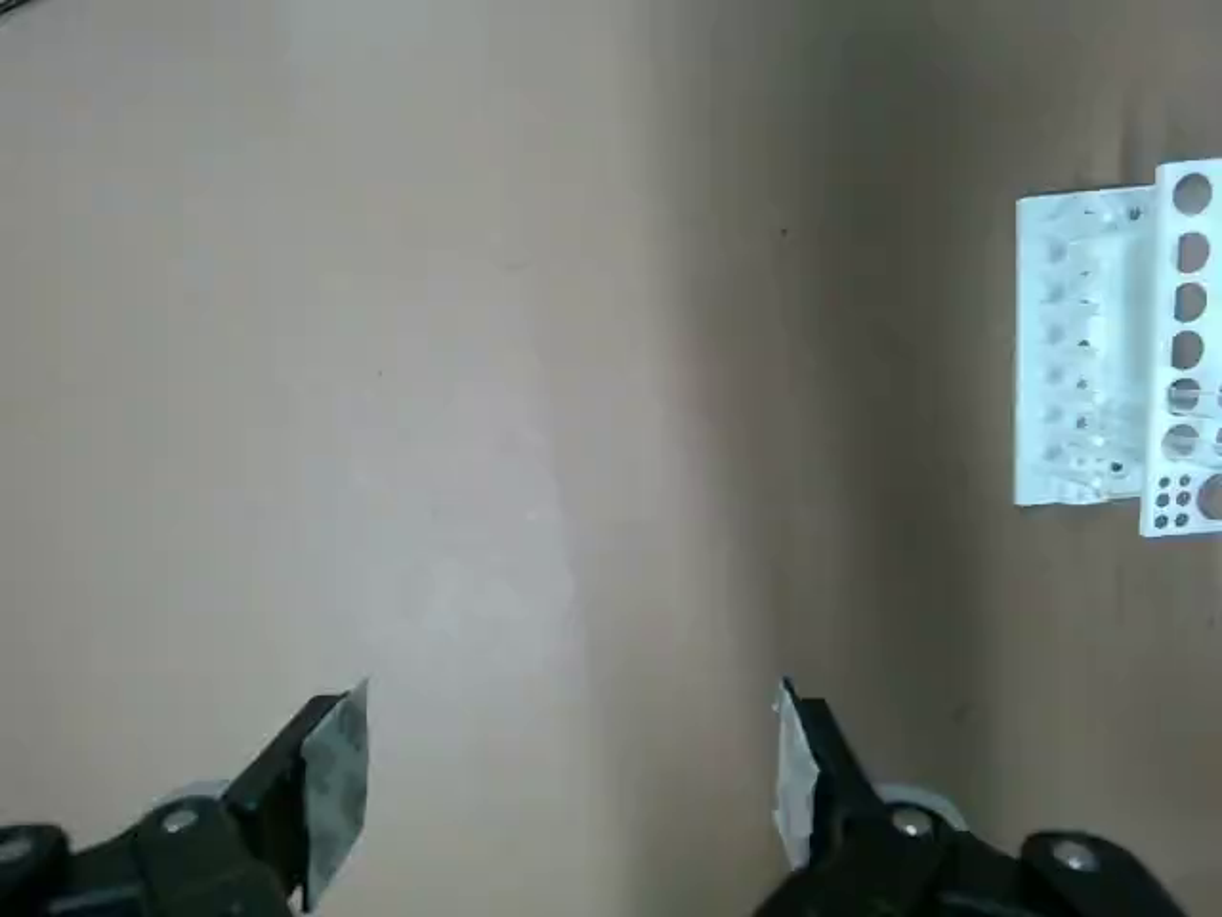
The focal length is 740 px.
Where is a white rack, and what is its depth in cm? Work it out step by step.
Pixel: (1117, 362)
Opposite edges: (1118, 188), (1118, 497)
Size in pixels = 497 - 188 = 309 px
True size ≈ 21.8 cm
Distance = focal length × true size / size in pixels = 740 × 21.8 / 309 = 52.2 cm
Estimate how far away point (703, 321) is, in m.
0.526
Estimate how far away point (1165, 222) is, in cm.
43.1
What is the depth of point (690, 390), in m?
0.535
